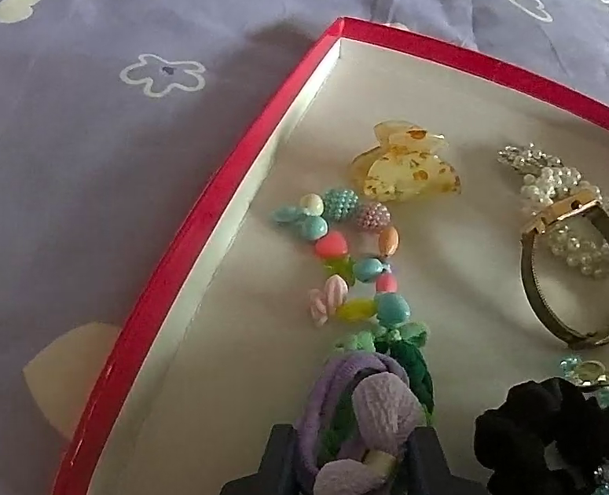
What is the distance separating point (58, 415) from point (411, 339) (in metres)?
0.109

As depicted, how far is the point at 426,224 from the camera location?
0.634 ft

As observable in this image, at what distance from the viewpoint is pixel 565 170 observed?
0.219m

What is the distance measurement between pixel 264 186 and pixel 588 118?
0.205 m

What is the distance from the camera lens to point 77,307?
144 mm

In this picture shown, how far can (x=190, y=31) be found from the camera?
252 millimetres

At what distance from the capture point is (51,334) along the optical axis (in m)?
0.136

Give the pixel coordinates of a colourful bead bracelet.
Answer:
(351,265)

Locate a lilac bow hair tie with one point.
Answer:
[367, 453]

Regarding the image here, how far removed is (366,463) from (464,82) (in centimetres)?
23.3

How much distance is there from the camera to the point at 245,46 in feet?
0.825

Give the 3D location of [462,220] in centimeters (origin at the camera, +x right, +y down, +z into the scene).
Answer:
(6.6, -1.3, 19.7)

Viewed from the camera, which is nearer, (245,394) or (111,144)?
(245,394)

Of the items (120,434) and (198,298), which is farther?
(198,298)

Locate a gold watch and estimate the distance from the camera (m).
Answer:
(579, 280), 0.183 m

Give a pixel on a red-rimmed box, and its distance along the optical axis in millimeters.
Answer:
[186, 241], 148 millimeters

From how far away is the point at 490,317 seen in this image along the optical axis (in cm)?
16.8

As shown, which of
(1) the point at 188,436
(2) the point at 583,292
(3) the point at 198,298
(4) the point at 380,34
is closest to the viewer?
(1) the point at 188,436

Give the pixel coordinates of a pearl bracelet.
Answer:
(548, 178)

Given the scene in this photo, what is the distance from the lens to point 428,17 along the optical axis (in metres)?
0.303

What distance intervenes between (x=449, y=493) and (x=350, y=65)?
0.239 meters

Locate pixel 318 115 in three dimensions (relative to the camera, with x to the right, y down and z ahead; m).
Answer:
(0.006, -0.065, 0.232)
